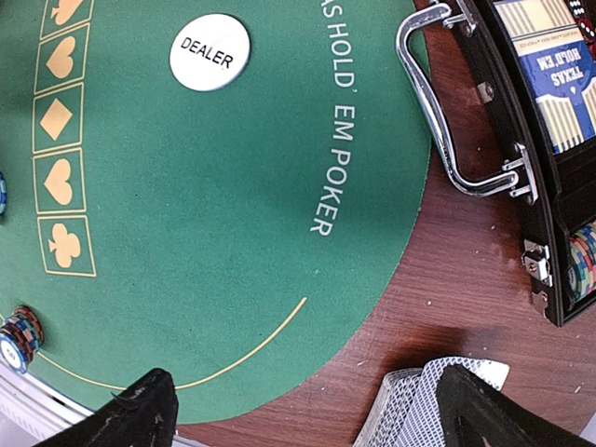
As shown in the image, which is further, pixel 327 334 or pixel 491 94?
pixel 327 334

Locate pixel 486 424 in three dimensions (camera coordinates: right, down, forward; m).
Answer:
(0.049, 0.054, 0.063)

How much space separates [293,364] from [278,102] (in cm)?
15.6

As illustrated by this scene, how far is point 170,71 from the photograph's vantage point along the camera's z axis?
0.522 ft

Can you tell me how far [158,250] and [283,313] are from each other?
8.4 cm

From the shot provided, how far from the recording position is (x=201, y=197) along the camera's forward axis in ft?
0.561

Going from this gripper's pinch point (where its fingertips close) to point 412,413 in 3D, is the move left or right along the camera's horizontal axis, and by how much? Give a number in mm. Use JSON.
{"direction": "right", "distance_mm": 65}

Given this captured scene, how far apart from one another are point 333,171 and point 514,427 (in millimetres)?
140

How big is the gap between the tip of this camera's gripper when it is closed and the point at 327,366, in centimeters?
10.4

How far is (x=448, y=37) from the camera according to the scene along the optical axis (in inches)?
5.91

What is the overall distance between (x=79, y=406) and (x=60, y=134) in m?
0.245

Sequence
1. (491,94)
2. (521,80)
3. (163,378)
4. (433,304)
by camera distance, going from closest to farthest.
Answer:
(163,378) < (521,80) < (491,94) < (433,304)

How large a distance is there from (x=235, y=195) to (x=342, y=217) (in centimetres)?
5.9

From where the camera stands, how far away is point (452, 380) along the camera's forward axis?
86 millimetres

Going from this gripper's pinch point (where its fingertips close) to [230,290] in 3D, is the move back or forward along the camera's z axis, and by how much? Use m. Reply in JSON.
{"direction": "forward", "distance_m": 0.088}

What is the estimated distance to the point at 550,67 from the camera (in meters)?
0.123

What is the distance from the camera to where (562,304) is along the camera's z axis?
139mm

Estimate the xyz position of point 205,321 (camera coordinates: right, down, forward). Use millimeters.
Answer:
(-60, 63, 184)

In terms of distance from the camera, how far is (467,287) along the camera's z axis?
6.87 inches

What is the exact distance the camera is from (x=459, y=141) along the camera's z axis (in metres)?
0.161

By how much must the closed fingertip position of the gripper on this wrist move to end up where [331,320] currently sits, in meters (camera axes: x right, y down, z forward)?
(0.016, 0.004, 0.088)

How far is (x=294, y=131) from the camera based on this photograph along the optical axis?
0.533ft

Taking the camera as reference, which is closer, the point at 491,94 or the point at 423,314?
the point at 491,94

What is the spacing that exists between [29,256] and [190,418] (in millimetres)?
182

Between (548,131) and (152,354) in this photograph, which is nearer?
(548,131)

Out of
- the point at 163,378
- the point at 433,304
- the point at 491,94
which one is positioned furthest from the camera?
the point at 433,304

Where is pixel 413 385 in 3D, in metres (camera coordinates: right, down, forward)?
(0.066, 0.096, 0.161)
